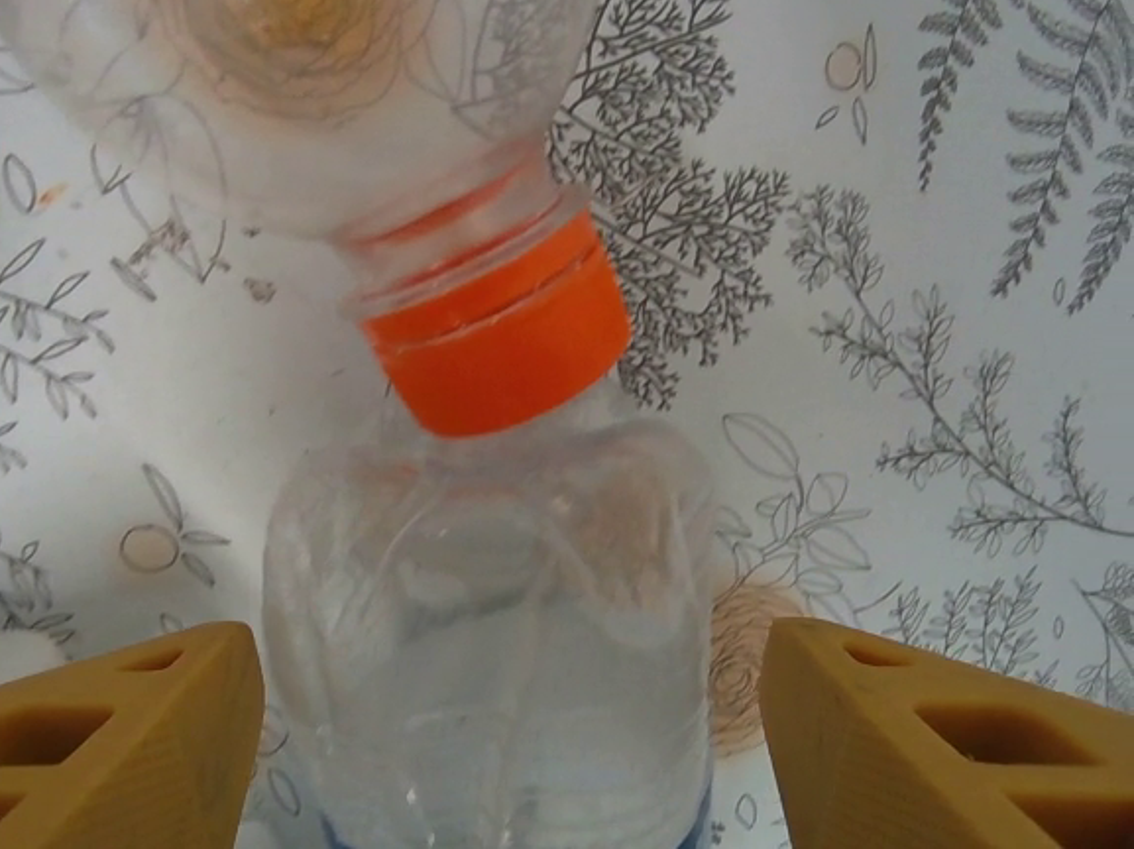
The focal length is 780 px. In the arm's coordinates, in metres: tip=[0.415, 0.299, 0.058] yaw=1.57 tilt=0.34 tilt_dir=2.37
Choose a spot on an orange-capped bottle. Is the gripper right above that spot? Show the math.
Orange-capped bottle: at (496, 348)
Where the gripper would land: (475, 575)
Offset right in the image: about -0.002 m
Offset up in the image: about 0.039 m
Image right, in the arm's axes = (cos(yaw), sin(yaw)) = (cos(1.57), sin(1.57)) = (0.001, 1.000)
Image up, in the arm's axes = (-sin(yaw), cos(yaw)) = (-1.000, 0.001)
Move = offset right * image right + offset up * image up = -0.002 * (0.001, 1.000) + 0.039 * (-1.000, 0.001) = (-0.039, -0.002) m
Goal = tip + move = (0.415, 0.299) + (-0.039, -0.002) = (0.376, 0.297) m
Length of the move = sqrt((-0.039)^2 + (-0.002)^2) = 0.039 m
Lined up (within 0.02 m)? 0.039 >= 0.02, so no
